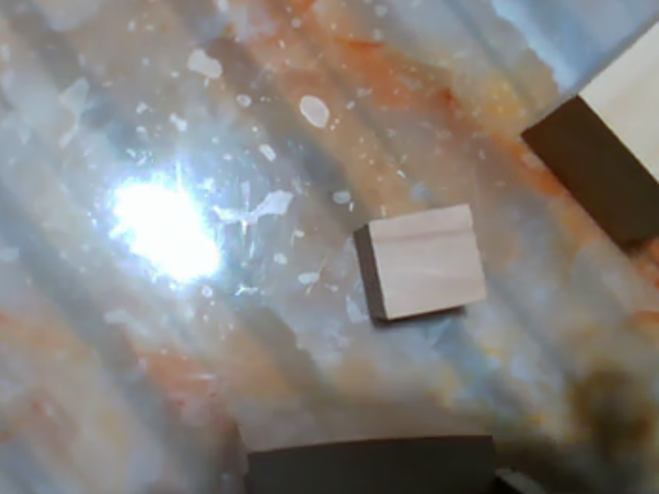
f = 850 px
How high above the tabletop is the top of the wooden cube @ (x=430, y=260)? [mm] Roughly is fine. 30
